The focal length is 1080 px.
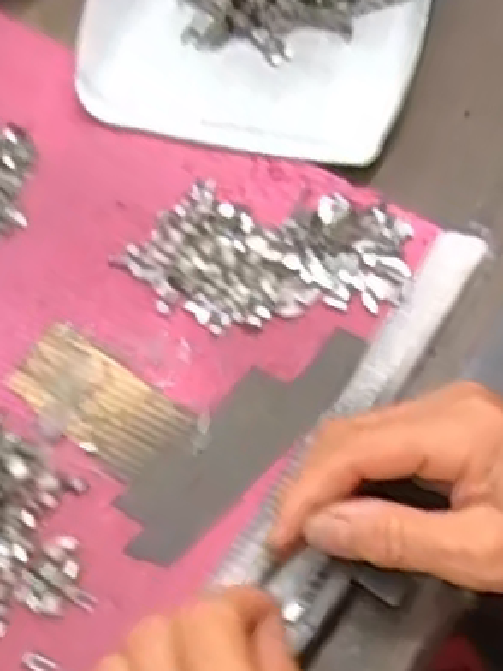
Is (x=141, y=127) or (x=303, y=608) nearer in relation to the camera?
(x=303, y=608)

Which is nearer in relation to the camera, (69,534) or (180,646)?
(180,646)

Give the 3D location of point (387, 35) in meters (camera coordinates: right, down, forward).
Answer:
(0.065, -0.142, 0.514)

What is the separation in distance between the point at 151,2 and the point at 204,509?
0.260m

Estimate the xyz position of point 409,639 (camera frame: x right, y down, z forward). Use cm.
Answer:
(5.9, 11.3, 39.2)

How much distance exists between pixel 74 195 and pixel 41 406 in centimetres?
10.2

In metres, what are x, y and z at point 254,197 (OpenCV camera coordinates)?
(0.002, -0.060, 0.477)

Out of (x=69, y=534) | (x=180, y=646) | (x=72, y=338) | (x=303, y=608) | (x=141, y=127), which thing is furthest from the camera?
(x=141, y=127)

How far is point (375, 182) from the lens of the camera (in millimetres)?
473

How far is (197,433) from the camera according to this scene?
1.395 ft

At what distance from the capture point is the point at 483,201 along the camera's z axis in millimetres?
479

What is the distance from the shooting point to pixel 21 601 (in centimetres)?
39.5

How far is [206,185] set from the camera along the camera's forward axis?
48.0 cm

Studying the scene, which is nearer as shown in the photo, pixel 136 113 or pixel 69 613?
pixel 69 613

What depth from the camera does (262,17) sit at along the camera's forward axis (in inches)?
20.64

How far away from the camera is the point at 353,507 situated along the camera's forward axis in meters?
0.356

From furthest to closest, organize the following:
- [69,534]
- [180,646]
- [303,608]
[69,534], [303,608], [180,646]

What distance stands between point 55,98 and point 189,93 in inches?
2.43

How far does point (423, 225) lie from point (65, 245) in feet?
0.504

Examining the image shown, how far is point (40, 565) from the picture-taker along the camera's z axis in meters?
0.400

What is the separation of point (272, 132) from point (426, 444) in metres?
0.199

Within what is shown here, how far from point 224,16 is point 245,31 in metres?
0.014

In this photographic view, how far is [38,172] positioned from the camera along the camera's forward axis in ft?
1.622
